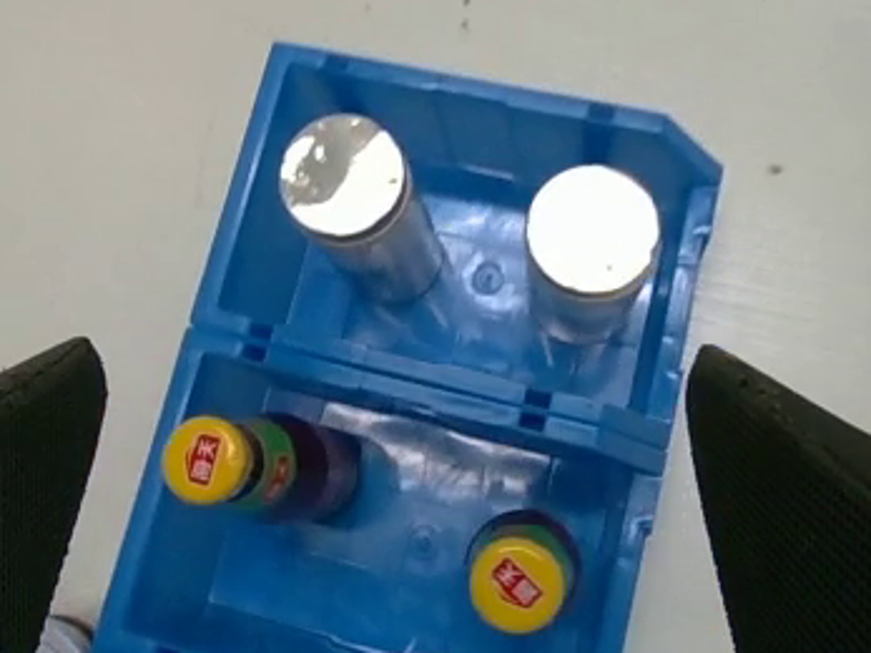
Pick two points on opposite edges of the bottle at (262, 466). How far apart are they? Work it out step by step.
Physical size ≈ 4.3 cm
Opposite edges: (262, 418), (262, 516)
Size in pixels = 516 - 418 = 98 px
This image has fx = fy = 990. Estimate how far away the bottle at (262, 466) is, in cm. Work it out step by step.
Distance from the camera = focal length · physical size / size in pixels = 990 · 4.3 / 98 = 43.4 cm
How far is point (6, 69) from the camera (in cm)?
65.1
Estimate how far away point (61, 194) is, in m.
0.623
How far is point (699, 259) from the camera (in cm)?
51.7
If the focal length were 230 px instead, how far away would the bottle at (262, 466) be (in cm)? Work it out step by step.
Distance from the camera = focal length · physical size / size in pixels = 230 · 4.3 / 98 = 10.1 cm
